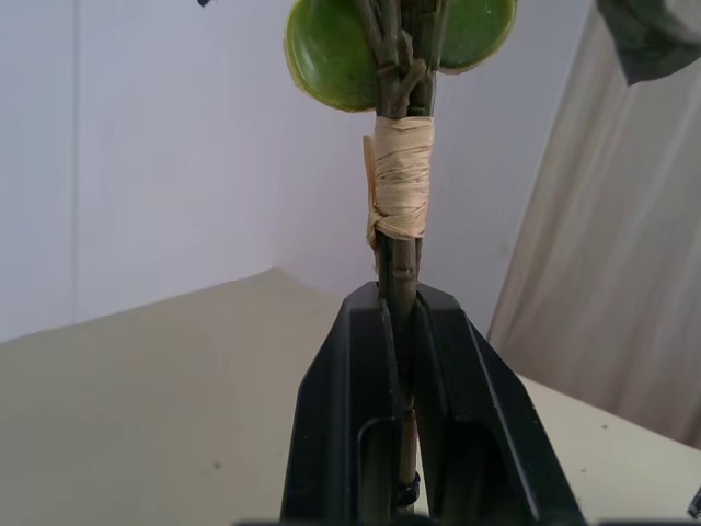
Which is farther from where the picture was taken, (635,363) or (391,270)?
(635,363)

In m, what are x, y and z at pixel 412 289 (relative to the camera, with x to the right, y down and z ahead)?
(0.012, 0.005, 0.087)

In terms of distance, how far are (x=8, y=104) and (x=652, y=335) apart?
130.8 cm

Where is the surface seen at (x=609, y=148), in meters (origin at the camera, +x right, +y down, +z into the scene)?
(0.650, -0.293, 1.075)

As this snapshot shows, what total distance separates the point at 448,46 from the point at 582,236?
4.038 feet

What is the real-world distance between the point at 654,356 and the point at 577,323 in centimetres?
19.2

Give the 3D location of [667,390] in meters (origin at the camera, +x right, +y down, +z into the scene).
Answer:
(0.781, 0.311, 1.052)

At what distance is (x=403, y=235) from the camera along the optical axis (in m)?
0.084

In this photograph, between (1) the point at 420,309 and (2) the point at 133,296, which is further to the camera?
(2) the point at 133,296

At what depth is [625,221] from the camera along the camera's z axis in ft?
3.500

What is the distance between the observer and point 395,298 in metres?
0.087

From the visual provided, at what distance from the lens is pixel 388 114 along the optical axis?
0.267ft

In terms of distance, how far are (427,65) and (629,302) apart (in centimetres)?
123.2

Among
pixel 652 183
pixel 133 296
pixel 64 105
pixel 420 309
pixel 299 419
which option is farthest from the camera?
pixel 652 183

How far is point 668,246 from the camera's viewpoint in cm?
100.8

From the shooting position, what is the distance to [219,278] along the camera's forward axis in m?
0.784

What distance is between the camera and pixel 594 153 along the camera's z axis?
3.629 feet

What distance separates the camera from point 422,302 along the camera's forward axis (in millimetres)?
86

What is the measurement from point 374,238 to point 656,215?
118.2 cm

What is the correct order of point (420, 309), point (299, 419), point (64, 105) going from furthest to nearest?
point (64, 105) → point (420, 309) → point (299, 419)

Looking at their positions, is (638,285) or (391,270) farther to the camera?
(638,285)

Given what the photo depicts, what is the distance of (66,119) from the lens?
484mm

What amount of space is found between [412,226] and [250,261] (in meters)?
0.785
